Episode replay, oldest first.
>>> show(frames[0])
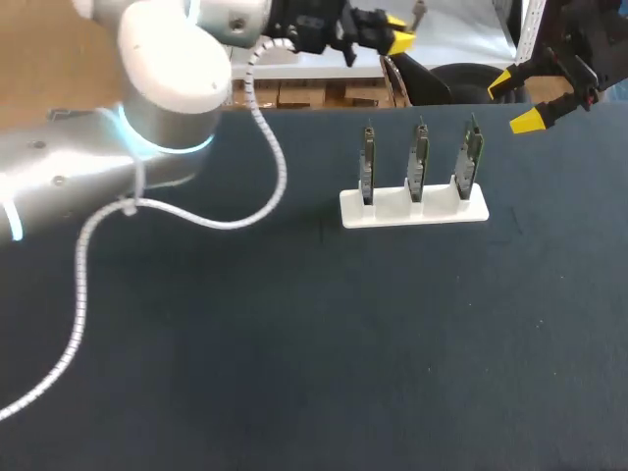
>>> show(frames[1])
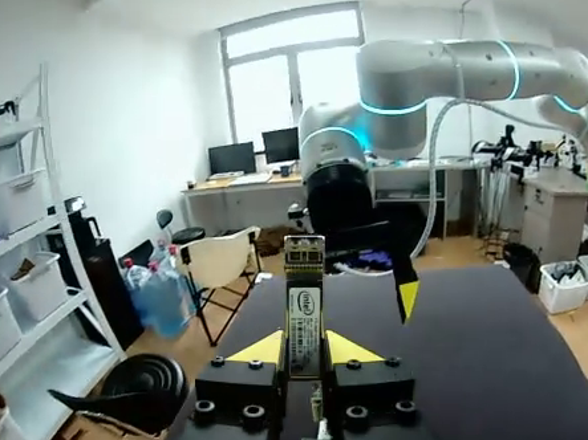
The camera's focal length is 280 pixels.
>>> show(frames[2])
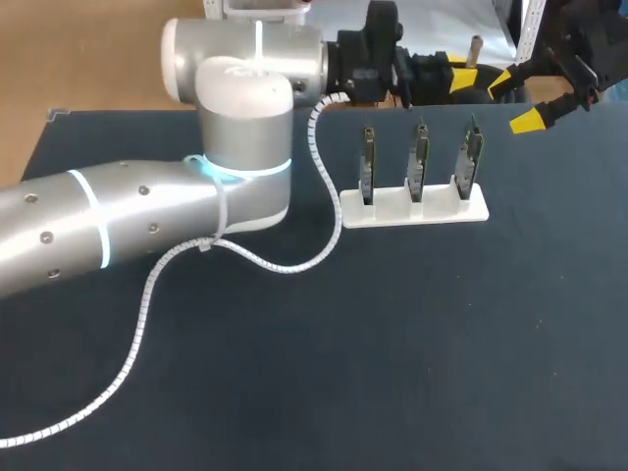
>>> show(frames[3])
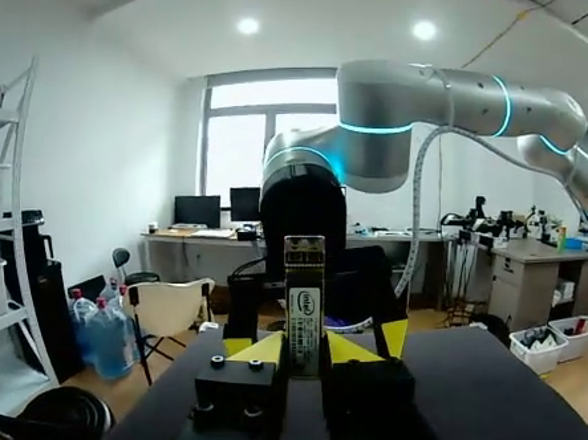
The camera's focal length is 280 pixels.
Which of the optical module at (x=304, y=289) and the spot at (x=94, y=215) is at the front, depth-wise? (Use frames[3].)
The optical module at (x=304, y=289).
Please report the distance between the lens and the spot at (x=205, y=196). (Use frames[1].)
3.12 m.
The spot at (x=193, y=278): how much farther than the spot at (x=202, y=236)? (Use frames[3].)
0.65 m.
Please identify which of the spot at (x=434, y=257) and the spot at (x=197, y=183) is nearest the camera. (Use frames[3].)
The spot at (x=434, y=257).
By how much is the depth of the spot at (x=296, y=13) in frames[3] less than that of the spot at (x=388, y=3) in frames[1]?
0.41 m.
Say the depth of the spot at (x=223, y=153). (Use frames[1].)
3.18 m.
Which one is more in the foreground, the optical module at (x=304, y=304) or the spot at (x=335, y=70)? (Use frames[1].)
The optical module at (x=304, y=304).
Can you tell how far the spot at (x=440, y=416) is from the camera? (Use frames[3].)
0.29 m.
